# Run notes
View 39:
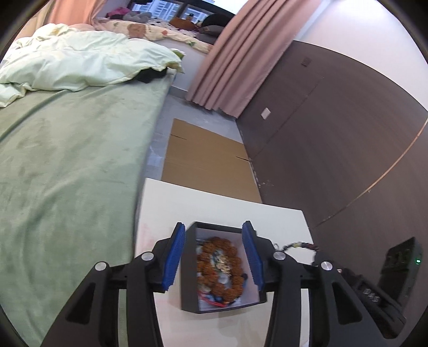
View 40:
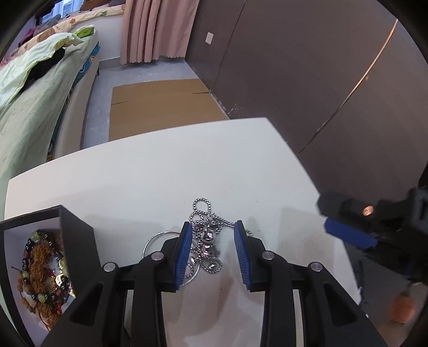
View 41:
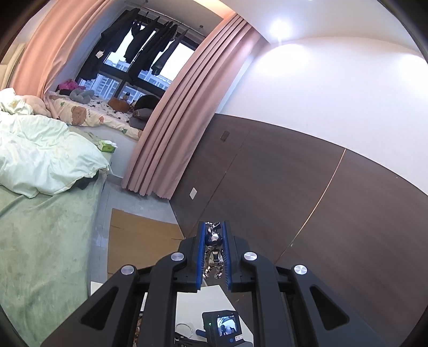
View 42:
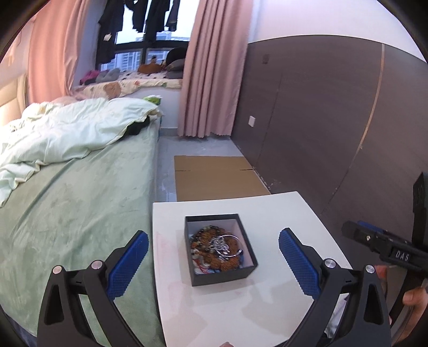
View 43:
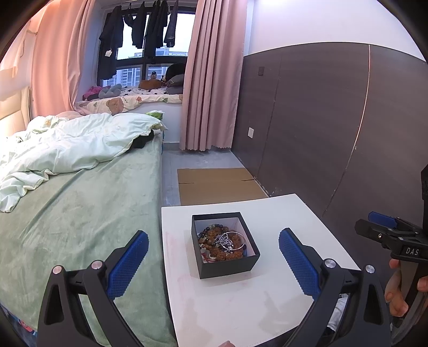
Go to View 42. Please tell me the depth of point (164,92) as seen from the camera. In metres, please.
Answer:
around 1.47 m
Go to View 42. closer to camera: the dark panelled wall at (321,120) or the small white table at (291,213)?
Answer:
the small white table
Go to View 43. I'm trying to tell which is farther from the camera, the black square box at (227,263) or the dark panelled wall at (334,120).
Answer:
the dark panelled wall
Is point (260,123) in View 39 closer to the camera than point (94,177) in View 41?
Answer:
no
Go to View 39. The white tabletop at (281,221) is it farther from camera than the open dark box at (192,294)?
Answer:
yes
